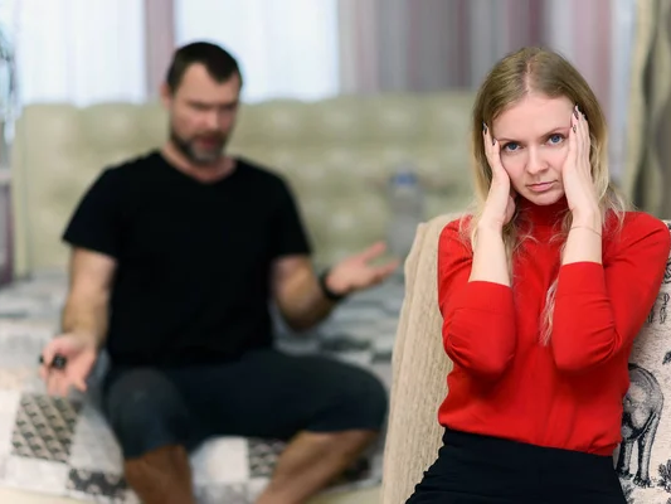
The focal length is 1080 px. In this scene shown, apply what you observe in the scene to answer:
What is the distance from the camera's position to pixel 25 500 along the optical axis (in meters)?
2.26

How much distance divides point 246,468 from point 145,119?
1.90m

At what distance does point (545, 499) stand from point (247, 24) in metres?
2.83

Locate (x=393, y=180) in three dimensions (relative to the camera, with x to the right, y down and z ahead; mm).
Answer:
(212, -260, 3936)

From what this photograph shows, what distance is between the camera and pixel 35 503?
7.42 feet

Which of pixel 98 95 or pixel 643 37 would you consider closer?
pixel 643 37

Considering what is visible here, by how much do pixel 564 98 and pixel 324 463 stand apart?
1.11 m

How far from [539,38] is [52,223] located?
6.37ft

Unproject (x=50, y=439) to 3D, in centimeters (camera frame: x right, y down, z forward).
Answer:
(-62, 41, 234)

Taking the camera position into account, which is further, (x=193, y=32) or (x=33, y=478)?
(x=193, y=32)

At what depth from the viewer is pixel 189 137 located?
8.73 ft

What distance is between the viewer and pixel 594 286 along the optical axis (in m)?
1.40

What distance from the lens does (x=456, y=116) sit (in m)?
4.00

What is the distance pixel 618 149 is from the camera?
12.8 feet

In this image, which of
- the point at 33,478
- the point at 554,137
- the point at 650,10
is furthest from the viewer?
the point at 650,10

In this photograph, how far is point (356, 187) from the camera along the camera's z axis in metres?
3.98

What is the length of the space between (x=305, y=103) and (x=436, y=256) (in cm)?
228

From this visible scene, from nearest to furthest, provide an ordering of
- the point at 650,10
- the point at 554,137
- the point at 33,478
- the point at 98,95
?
the point at 554,137 → the point at 33,478 → the point at 650,10 → the point at 98,95

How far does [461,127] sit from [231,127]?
4.86 ft

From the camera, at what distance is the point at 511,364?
1466 mm

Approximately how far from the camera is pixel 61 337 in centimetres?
221

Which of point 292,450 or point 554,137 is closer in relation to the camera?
point 554,137

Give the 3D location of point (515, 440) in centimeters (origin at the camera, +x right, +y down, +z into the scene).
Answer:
(24, 25, 144)
